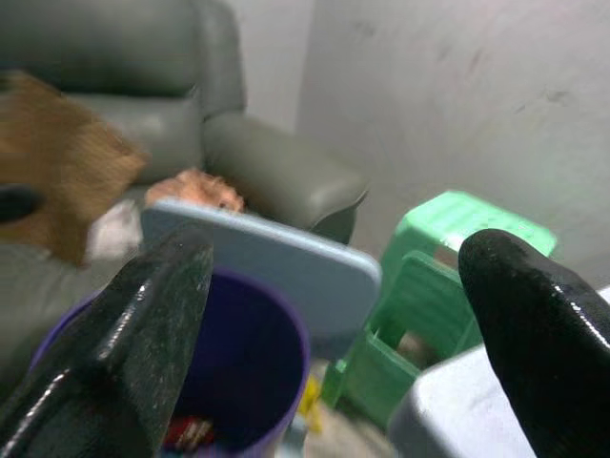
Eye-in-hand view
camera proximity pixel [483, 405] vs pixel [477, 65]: pixel [483, 405]
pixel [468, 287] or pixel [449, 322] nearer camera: pixel [468, 287]
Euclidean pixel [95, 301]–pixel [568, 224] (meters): 1.010
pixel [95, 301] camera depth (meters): 0.065
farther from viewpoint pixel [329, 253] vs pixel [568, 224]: pixel [568, 224]
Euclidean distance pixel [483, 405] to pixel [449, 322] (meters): 0.590
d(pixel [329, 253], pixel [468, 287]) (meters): 0.458
